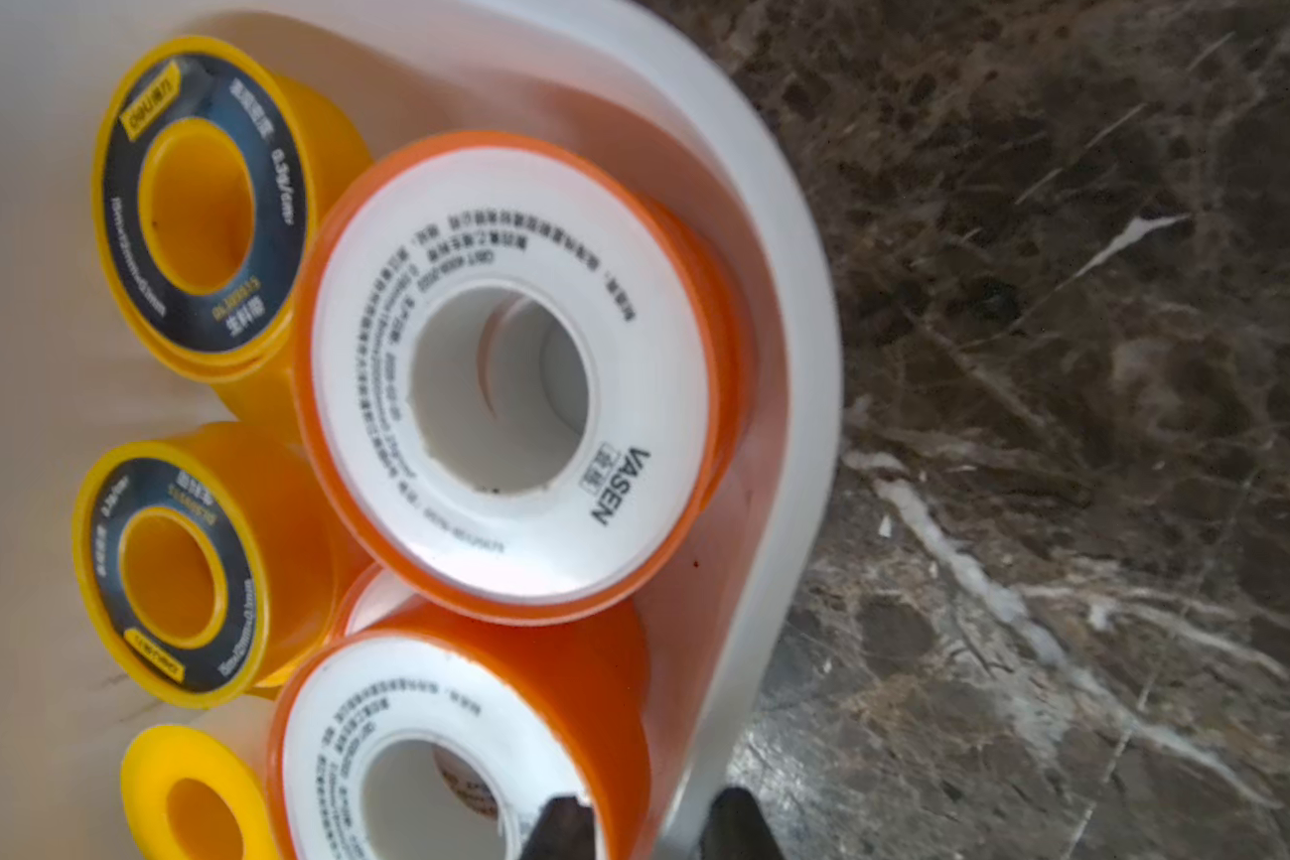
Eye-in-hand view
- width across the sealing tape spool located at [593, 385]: 7 centimeters
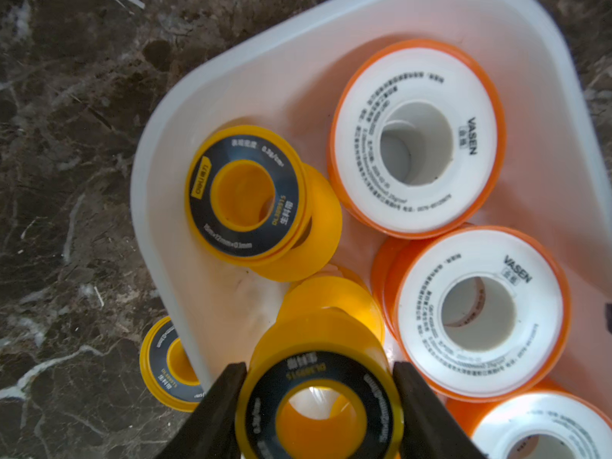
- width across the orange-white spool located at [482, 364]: 7 centimeters
